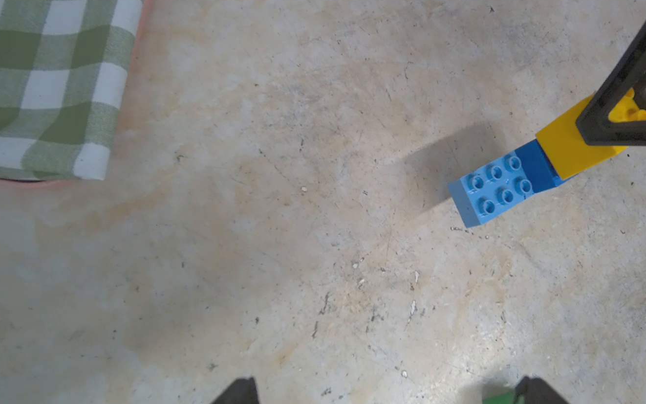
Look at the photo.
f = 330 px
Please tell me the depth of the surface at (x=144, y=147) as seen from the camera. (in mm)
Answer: Roughly 234 mm.
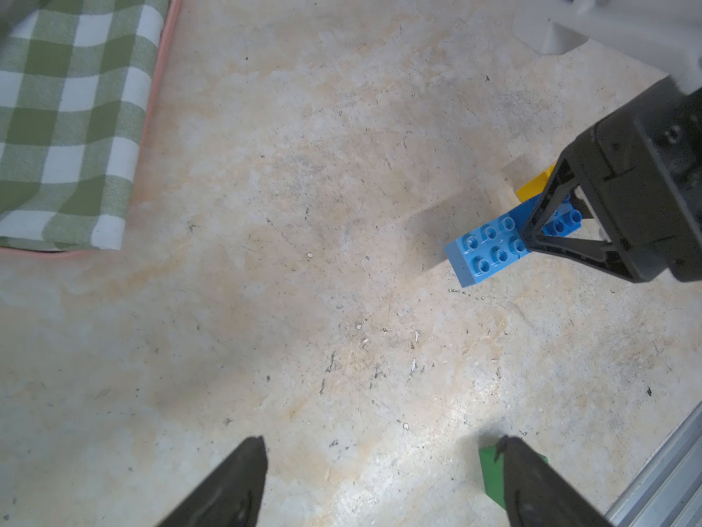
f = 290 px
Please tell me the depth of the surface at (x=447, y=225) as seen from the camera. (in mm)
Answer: Roughly 253 mm.
